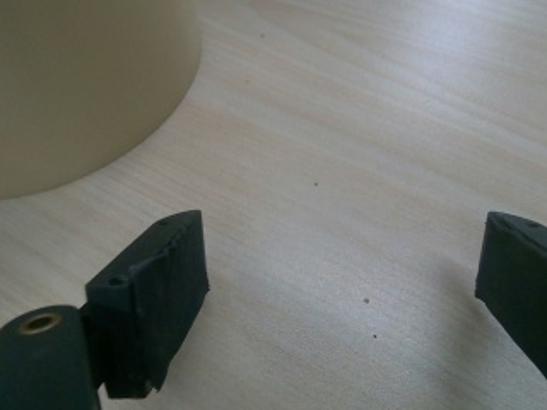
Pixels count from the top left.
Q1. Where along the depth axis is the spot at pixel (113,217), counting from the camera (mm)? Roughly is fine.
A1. 136 mm.

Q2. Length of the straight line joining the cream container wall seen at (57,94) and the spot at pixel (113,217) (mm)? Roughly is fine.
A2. 43 mm.

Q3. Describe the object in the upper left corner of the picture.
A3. It is a smooth, beige object with a curved side, only partly in view.

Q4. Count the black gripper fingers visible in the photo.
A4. There are two black gripper fingers visible.

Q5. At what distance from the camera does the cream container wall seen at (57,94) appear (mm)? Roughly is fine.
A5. 116 mm.

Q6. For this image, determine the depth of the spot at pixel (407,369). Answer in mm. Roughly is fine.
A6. 102 mm.

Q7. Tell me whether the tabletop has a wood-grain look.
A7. Yes, the tabletop has a wood-grain look.

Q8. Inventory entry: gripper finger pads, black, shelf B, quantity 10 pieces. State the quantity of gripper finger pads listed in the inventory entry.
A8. The entry lists 10 pieces.

